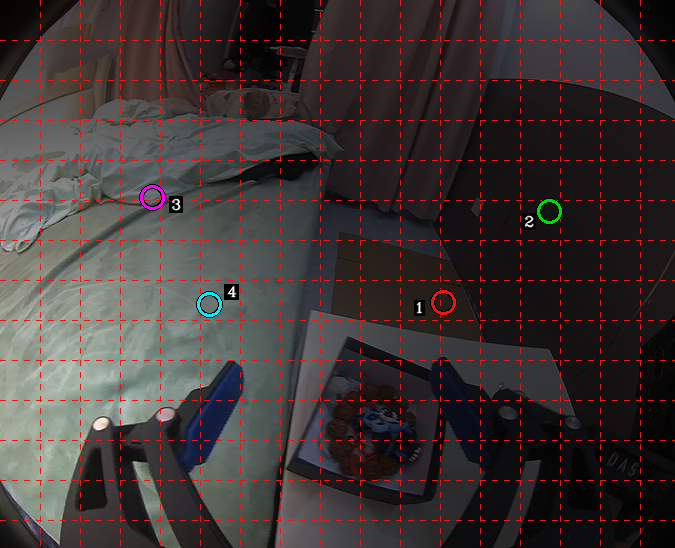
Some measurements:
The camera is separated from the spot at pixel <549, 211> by 727 mm.
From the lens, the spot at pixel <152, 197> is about 421 mm away.
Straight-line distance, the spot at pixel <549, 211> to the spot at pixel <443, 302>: 654 mm.
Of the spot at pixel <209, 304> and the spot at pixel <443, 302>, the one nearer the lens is the spot at pixel <209, 304>.
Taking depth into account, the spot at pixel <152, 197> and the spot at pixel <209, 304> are 341 mm apart.
